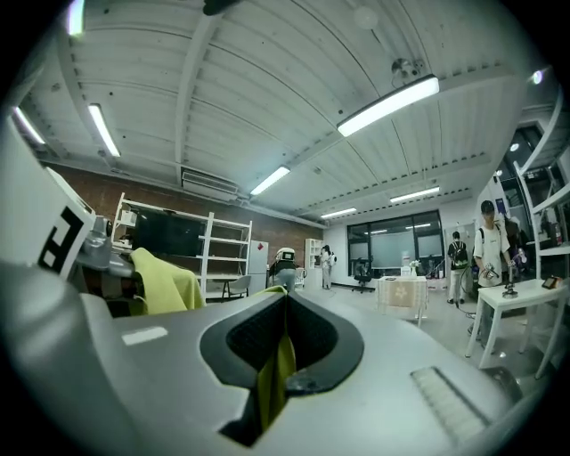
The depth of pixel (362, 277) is 3.88 m.
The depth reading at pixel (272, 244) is 4.18 m.
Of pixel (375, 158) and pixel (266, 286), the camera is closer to pixel (375, 158).
